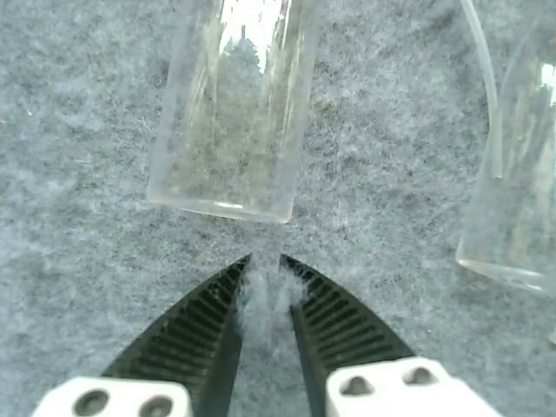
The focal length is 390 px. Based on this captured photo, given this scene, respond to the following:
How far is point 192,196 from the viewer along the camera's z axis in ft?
0.443

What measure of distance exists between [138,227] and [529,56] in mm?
147

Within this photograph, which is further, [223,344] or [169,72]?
[169,72]

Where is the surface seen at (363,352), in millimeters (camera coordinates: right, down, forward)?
(20, 33, 89)

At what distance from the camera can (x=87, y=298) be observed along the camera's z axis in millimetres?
134

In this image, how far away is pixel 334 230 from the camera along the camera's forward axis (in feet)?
0.438

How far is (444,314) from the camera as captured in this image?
13.1 centimetres

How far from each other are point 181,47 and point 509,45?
11.4cm

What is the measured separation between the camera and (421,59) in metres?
0.136

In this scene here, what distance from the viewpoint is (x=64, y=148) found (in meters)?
0.137

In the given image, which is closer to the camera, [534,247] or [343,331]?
[343,331]

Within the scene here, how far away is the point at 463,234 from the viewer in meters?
0.133

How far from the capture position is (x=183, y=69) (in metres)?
0.138

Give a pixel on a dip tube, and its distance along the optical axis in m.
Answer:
(490,80), 0.135 m

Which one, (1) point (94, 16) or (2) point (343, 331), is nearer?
(2) point (343, 331)

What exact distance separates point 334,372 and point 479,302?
7.3 centimetres

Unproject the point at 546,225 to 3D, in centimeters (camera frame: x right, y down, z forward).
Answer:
(9.0, 0.6, 13.2)

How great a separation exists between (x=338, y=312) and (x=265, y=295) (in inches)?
1.04
